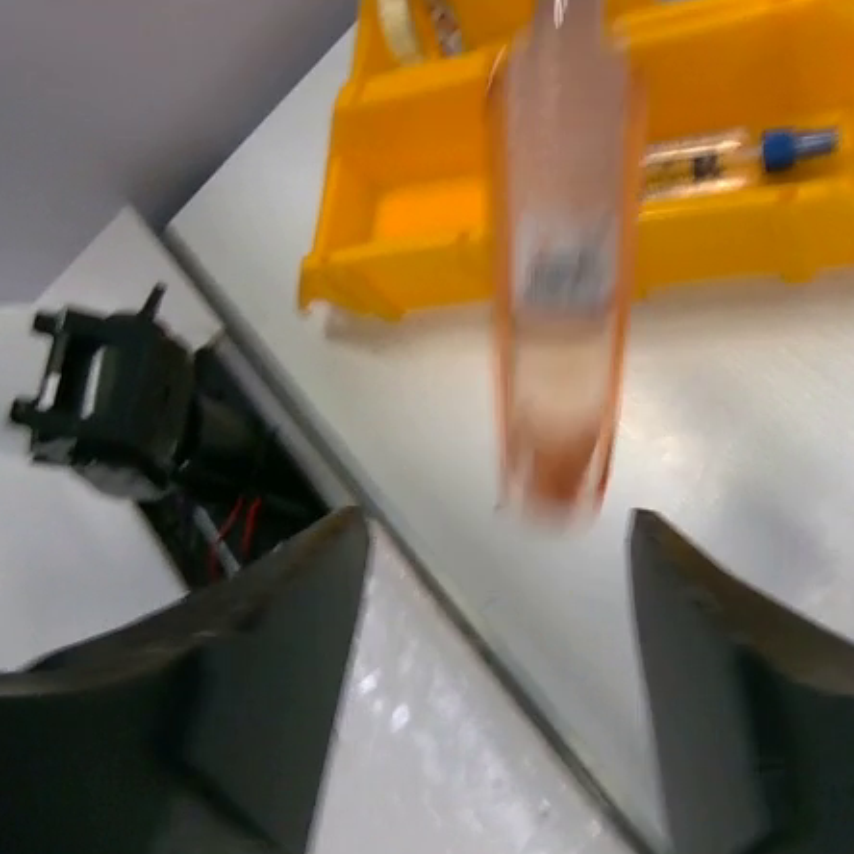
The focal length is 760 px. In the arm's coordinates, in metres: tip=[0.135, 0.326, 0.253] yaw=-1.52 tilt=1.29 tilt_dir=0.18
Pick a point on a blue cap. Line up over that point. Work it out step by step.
Blue cap: pixel (783, 147)
Where the gripper would land: (720, 650)
Error right in the picture ≈ 0.063 m
Error up in the picture ≈ 0.248 m
Picture right, in the arm's axes = (cos(yaw), sin(yaw)) = (cos(-1.52), sin(-1.52)) = (0.051, -0.999)
Picture up, in the arm's axes = (-sin(yaw), cos(yaw)) = (0.999, 0.051)
Move = error right × picture right + error up × picture up = 0.063 × (0.051, -0.999) + 0.248 × (0.999, 0.051) = (0.251, -0.050) m
Goal = tip + move = (0.135, 0.326) + (0.251, -0.050) = (0.386, 0.276) m
Length of the move = √(0.251² + (-0.050)²) = 0.256 m
Lined up already (within 0.02 m)? 0.256 ≥ 0.02, so no
